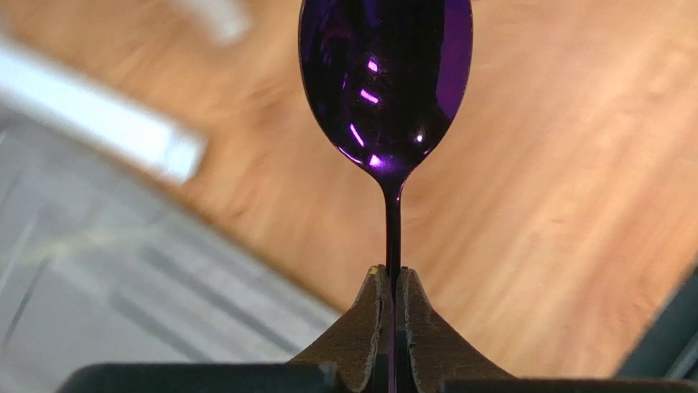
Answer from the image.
does the purple spoon @ <387, 58> sit further than 6 centimetres away from the lens
yep
please estimate depth for the metal tray @ <59, 285>
A rough figure will do. Spell it out.
thirty-five centimetres
20 centimetres — is the surface at <662, 74> closer than that to the camera?
nope
